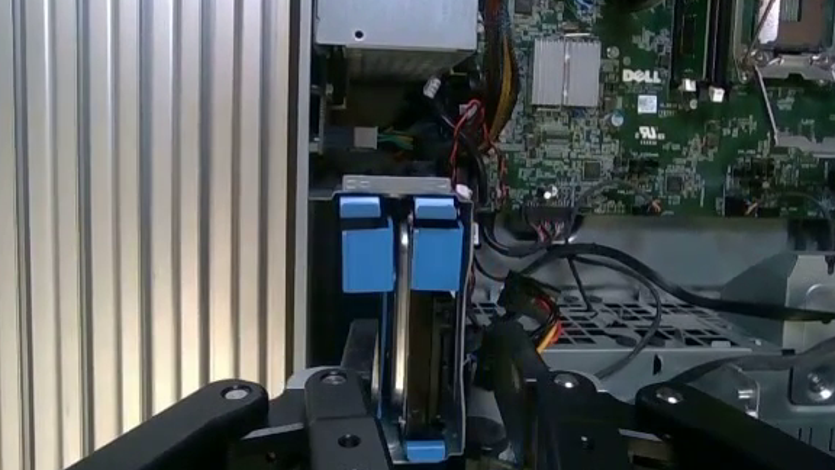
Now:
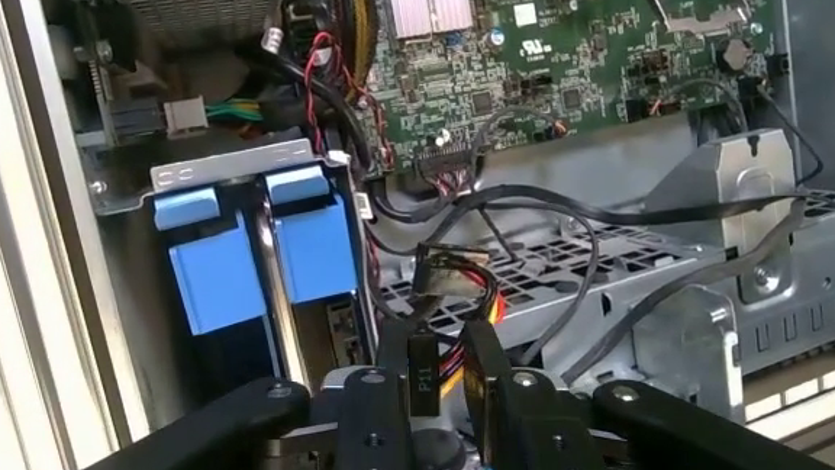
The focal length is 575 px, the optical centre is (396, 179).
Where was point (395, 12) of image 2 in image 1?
[534, 82]
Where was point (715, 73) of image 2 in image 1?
[823, 190]
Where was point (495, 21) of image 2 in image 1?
[618, 104]
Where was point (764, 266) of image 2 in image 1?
[820, 375]
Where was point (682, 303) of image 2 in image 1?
[718, 378]
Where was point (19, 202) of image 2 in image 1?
[219, 167]
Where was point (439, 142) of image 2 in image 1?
[547, 196]
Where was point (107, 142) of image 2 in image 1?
[319, 151]
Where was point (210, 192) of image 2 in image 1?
[377, 199]
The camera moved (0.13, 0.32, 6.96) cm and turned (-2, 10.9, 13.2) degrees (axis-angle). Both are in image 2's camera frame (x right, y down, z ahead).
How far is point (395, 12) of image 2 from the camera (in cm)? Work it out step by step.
Match in image 1: (534, 82)
Lens distortion: small
With the camera's turn undone = (534, 82) rotated by (2, -10.9, -13.2) degrees = (396, 48)
Shift in y = 48 - 12 = 36 px
Pixels from centre = 48 - 179 = -131 px
Depth = (focal length × move down - pixels from centre × move ahead) / shift = (575 × 0.32 - (-131) × 6.96) / 36 = (184 - (-911.76)) / 36 = 1095.76 / 36 = 30.4 cm
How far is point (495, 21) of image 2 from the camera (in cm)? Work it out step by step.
Match in image 1: (618, 104)
Lens distortion: small
With the camera's turn undone = (618, 104) rotated by (2, -10.9, -13.2) degrees = (478, 53)
Shift in y = 53 - 21 = 32 px
Pixels from centre = 53 - 179 = -126 px
Depth = (focal length × move down - pixels from centre × move ahead) / shift = (575 × 0.32 - (-126) × 6.96) / 32 = (184 - (-876.96)) / 32 = 1060.96 / 32 = 33.2 cm
